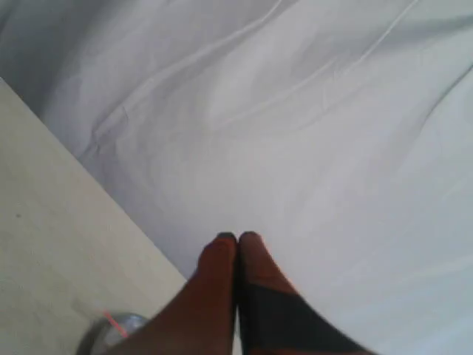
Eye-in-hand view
<question>With respect to the gripper, is the plate at (126, 322) located on the left or on the right?</question>
<answer>left</answer>
<question>gripper pushed 0.2 m where it points... still short of the plate at (126, 322)? Answer yes or no.</question>
<answer>Yes</answer>
